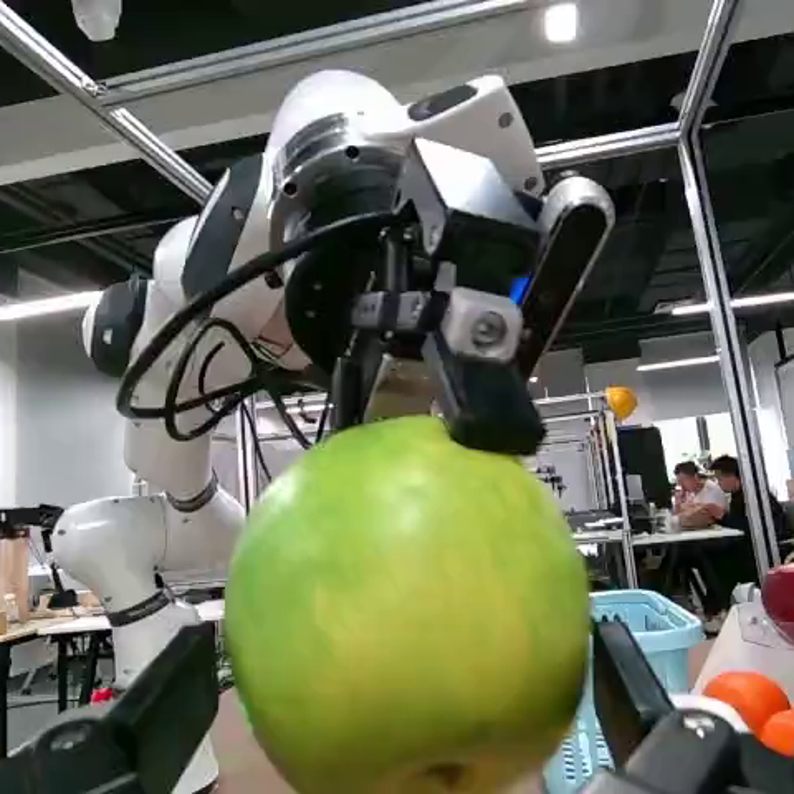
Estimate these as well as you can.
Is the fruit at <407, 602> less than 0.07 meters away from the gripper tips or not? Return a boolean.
True
